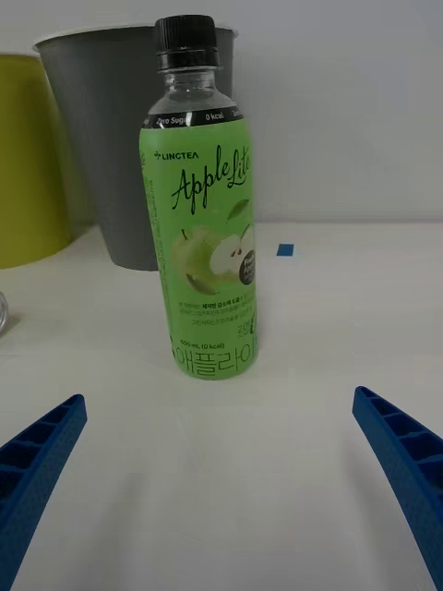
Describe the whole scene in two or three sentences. A green-labelled Lingtea Apple Lite bottle with a black cap stands on a white surface. Behind it are a dark grey bin-like container and a yellow-green one, with a small blue square near the back. Two blue gripper fingers reach in from the left and right edges.
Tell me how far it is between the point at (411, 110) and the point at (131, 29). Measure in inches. 13 inches
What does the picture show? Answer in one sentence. It shows a green-labelled apple drink bottle on a white surface, with blue gripper fingers at the sides and two containers behind it.
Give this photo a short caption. Apple drink bottle before a robot gripper
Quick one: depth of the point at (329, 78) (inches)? 17 inches
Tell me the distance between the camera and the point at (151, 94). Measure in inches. 13 inches
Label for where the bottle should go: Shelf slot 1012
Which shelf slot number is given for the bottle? 1012
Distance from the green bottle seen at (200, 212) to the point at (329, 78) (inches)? 14 inches
